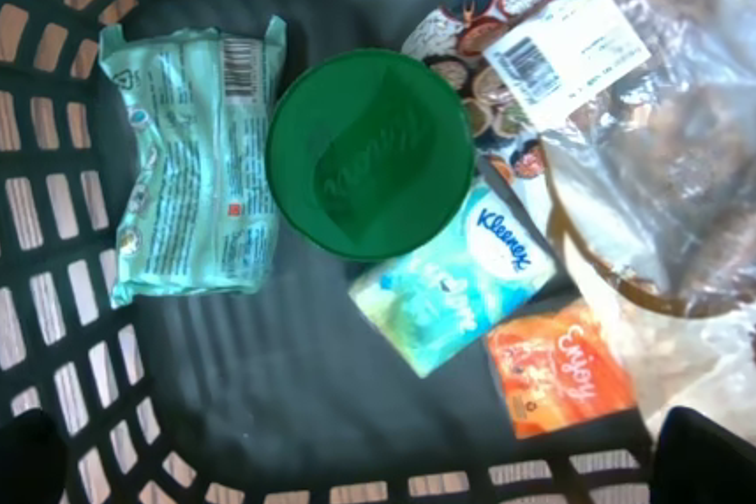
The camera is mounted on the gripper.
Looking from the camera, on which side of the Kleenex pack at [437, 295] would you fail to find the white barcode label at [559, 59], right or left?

Left.

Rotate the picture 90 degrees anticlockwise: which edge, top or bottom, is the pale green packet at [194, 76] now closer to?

Bottom.

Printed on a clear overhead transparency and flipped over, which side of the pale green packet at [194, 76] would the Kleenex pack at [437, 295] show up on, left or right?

Left.

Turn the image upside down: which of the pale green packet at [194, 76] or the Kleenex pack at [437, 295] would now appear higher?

The Kleenex pack.

